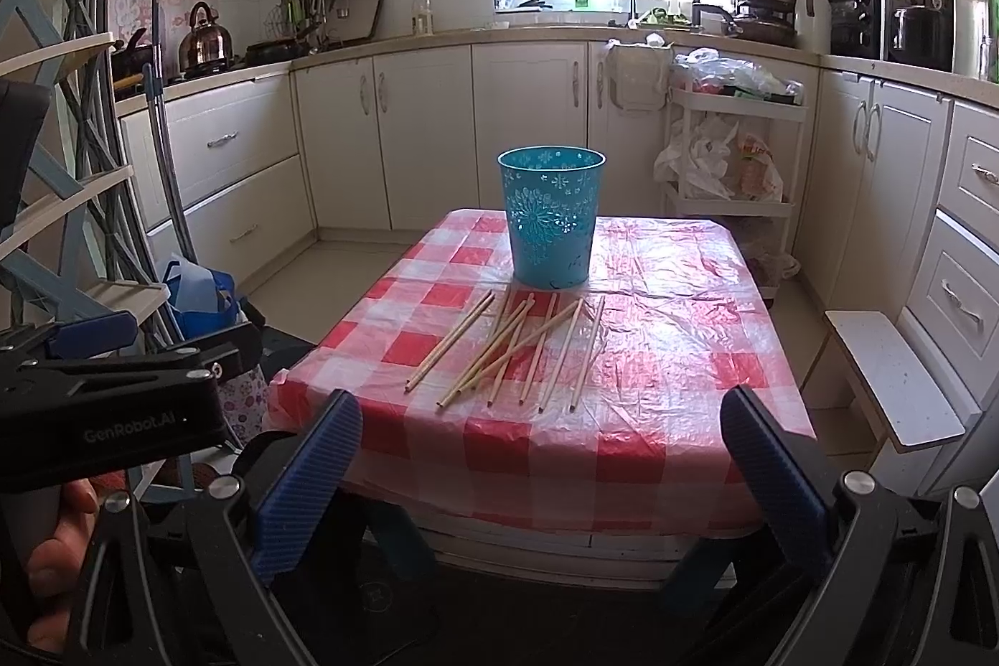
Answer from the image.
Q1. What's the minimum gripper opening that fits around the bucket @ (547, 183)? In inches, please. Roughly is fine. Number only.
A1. 4

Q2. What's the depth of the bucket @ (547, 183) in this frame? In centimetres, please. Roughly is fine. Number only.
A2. 49

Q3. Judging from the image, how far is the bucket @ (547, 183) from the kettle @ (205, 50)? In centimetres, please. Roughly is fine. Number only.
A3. 160

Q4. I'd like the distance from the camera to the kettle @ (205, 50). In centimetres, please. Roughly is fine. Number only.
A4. 114

